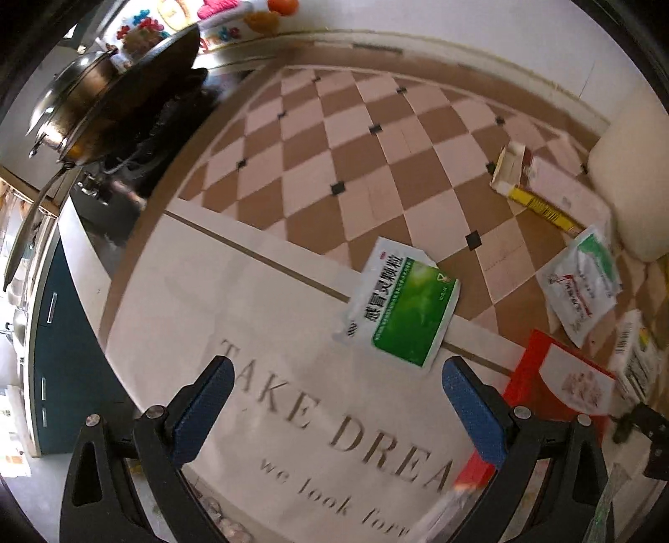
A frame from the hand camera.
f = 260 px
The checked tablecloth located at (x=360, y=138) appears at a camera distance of 0.240 m.
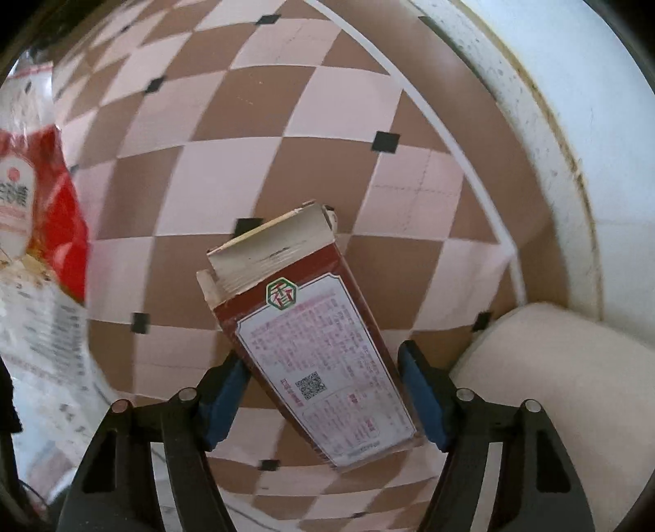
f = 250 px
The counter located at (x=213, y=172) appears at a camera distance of 0.108 m.
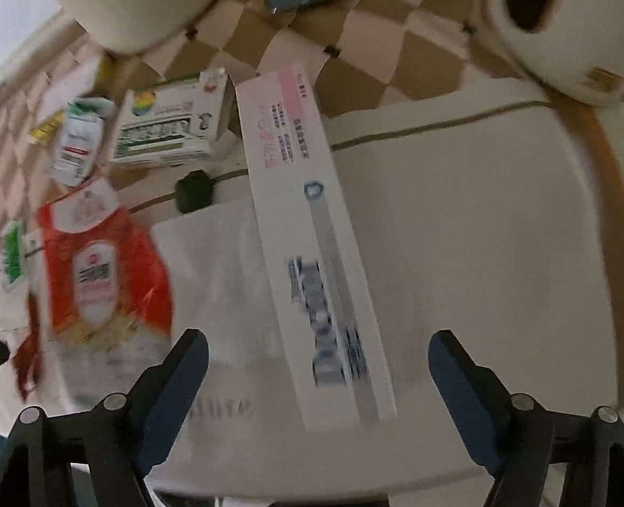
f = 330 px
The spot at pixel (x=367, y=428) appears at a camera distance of 0.173 m.
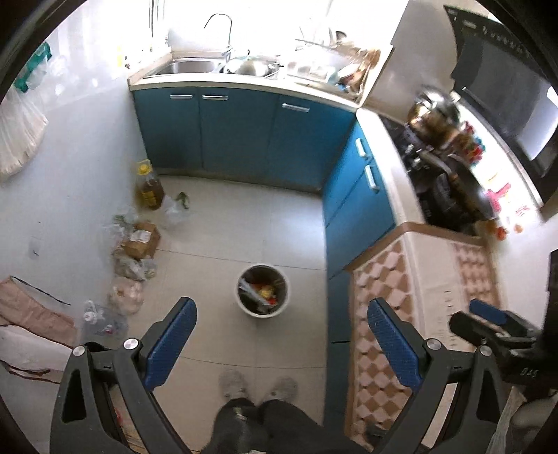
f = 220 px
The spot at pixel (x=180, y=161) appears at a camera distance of 1.270 m.
